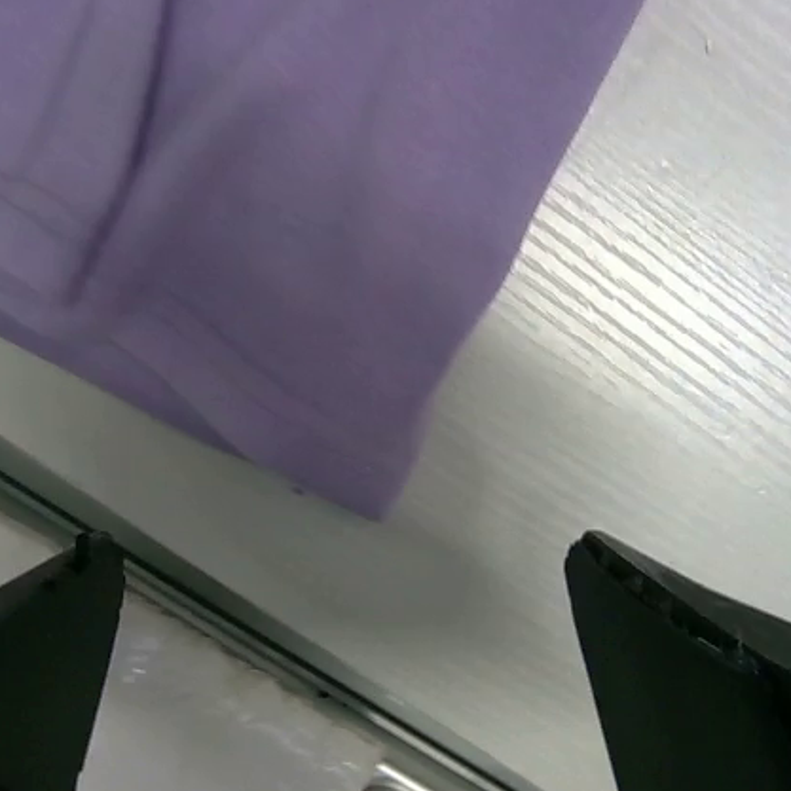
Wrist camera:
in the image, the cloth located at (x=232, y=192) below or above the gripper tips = above
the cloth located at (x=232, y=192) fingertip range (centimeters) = 9
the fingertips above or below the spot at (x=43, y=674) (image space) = above
